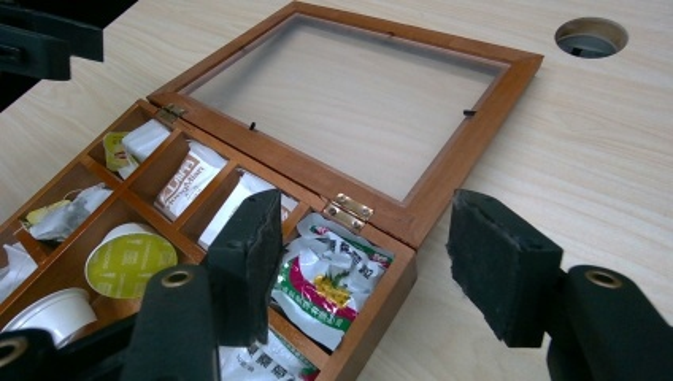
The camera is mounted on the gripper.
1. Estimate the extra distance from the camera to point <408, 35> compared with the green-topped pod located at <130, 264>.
7.7 centimetres
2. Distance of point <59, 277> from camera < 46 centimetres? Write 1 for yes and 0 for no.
1
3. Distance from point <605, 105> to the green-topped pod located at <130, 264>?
34.2 centimetres
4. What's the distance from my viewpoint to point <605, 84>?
25.0 centimetres
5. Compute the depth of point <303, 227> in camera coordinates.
19.3 centimetres
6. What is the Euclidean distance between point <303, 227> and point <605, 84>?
24.3 centimetres
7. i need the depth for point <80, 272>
23.3 centimetres
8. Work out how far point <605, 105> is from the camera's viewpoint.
24.2 centimetres
